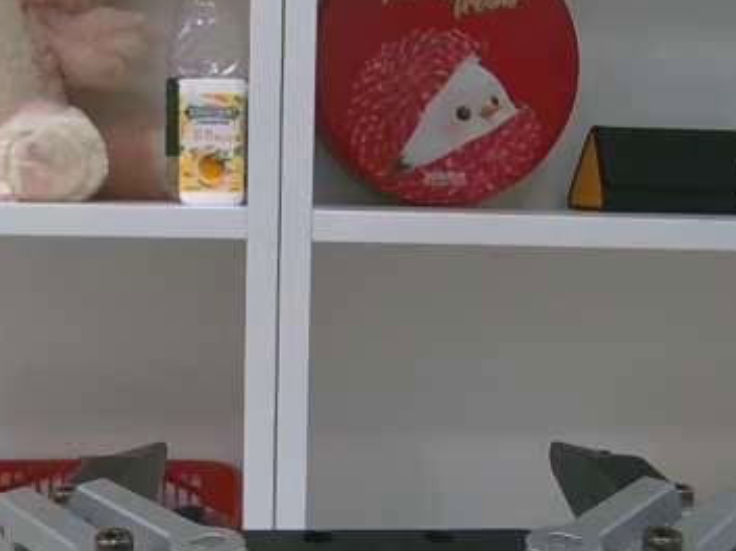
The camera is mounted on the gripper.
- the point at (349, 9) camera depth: 62.9 cm
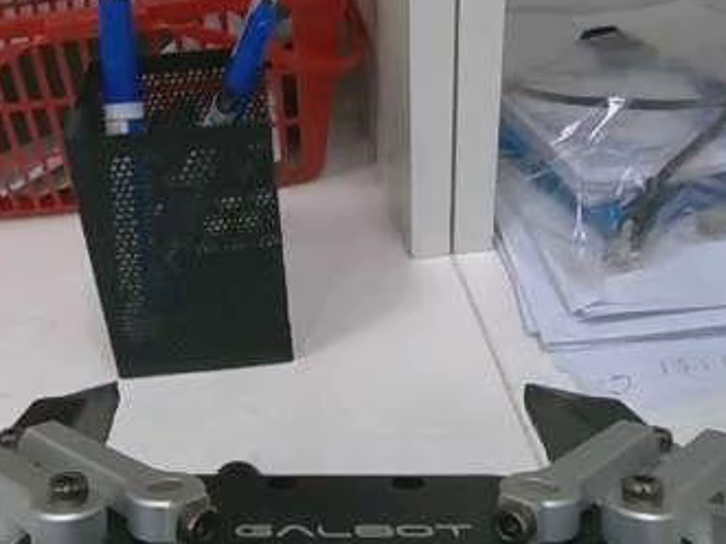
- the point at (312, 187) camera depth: 47.1 cm
